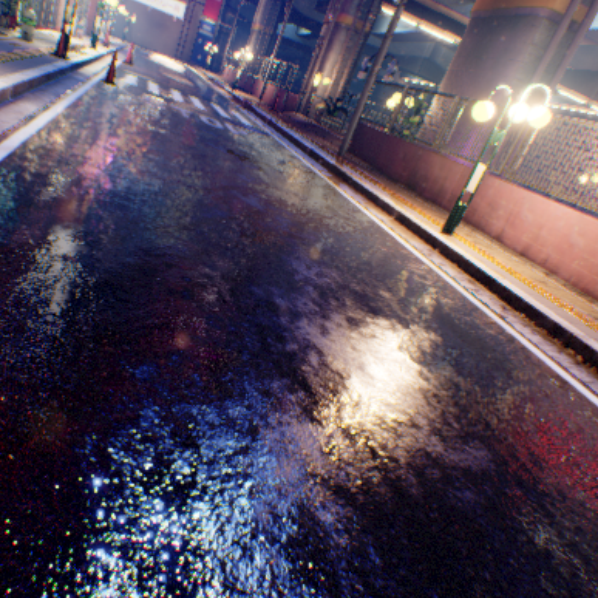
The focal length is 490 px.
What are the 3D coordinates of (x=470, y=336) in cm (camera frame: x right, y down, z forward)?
(155, 34, 467)

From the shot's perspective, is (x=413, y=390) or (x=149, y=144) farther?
(x=149, y=144)

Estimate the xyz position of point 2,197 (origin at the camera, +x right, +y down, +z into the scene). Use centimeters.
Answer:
(-223, -76, 352)

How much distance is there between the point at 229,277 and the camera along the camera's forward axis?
3777 millimetres

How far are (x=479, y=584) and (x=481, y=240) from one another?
306 inches

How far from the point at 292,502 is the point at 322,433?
20.6 inches

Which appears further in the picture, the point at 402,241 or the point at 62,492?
the point at 402,241

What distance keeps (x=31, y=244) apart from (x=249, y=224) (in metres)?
2.59

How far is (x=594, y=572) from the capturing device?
2.33m

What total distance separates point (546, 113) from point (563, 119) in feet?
5.11

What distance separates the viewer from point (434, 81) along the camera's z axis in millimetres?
49568

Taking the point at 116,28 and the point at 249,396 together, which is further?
the point at 116,28

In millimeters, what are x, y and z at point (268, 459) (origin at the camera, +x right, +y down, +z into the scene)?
(-140, 689, 2131)

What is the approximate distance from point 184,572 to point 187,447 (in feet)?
1.79

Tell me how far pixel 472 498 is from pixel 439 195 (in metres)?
9.45

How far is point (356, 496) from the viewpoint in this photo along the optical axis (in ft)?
7.04

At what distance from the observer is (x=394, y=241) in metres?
7.27

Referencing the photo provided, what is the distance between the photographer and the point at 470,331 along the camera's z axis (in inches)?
189

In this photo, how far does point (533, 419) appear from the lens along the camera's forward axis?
11.7ft

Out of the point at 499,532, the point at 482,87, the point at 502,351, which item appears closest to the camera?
the point at 499,532

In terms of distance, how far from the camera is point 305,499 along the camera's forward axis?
2011 mm

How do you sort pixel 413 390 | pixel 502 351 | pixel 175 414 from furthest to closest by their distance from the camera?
pixel 502 351 > pixel 413 390 > pixel 175 414

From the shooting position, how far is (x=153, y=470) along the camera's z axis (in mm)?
1830
